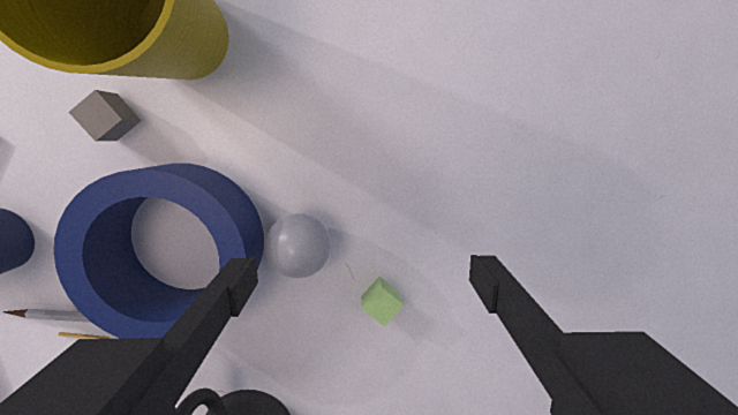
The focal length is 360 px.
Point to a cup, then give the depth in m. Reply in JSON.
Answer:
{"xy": [115, 32], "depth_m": 0.205}

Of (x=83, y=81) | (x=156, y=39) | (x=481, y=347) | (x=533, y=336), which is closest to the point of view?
(x=533, y=336)

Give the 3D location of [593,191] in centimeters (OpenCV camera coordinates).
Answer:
(16.5, -1.1, 26.8)

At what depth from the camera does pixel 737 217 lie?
0.916 feet

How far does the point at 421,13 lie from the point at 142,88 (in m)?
0.187

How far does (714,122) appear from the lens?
264 millimetres

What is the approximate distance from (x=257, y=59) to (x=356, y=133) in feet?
0.261

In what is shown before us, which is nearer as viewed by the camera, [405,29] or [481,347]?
[405,29]

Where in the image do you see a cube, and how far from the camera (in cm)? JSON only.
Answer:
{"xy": [104, 115], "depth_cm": 21.8}

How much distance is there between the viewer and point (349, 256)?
266 mm

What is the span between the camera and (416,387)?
29.1 centimetres

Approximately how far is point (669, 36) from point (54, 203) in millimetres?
434

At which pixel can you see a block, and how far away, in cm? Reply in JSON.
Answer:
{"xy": [382, 301], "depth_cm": 25.2}

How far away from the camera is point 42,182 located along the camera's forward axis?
9.59 inches

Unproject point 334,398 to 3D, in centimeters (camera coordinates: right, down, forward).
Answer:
(-2.7, 15.1, 28.8)

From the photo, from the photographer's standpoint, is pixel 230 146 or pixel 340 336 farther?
pixel 340 336

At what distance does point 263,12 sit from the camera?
9.12 inches

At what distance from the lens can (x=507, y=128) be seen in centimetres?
25.5

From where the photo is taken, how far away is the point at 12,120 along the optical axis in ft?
0.771

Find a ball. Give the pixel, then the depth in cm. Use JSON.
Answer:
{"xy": [298, 246], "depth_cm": 21.9}

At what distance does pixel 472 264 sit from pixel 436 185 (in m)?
0.150
